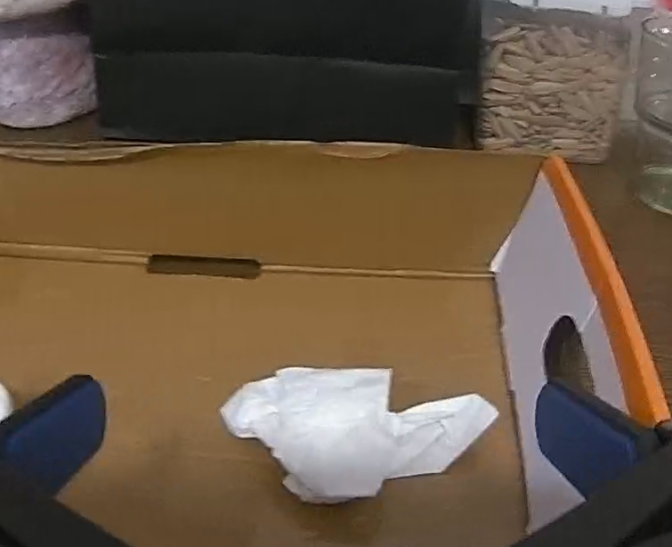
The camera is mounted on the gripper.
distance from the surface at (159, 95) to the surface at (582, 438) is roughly 0.40 m
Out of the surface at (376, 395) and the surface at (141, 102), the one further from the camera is the surface at (141, 102).
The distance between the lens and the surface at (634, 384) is 0.18 m.
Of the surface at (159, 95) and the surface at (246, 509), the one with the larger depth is the surface at (159, 95).
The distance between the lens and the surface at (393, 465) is 0.23 m.
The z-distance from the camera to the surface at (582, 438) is 0.11 m.
